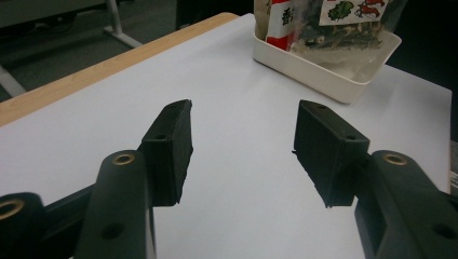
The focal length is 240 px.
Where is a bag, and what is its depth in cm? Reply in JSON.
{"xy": [329, 21], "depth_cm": 39.7}
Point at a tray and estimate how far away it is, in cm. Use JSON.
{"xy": [324, 78], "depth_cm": 39.6}
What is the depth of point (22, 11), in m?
1.294
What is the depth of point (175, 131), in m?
0.085
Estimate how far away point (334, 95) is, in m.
0.406
